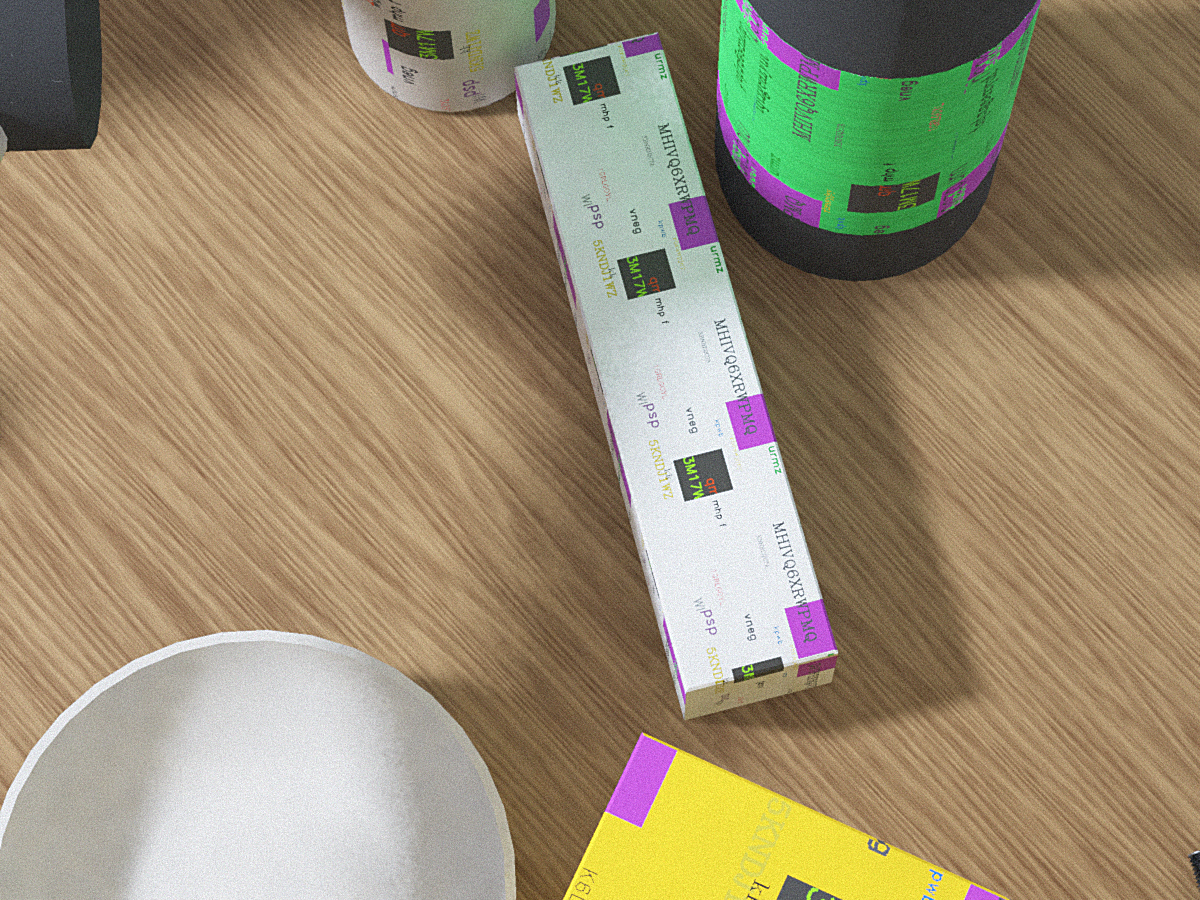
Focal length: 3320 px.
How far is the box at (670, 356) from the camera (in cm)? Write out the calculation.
Actual size ≈ 20.4 cm
Edges: (586, 50), (764, 699)
Size in pixels = √((764 − 586)² + (699 − 50)²) = 673 px
Distance from the camera = focal length × actual size ÷ size in pixels = 3320 × 20.4 ÷ 673 = 100.6 cm
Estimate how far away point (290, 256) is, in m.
1.030
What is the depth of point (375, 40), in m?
1.005
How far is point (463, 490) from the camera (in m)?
1.007
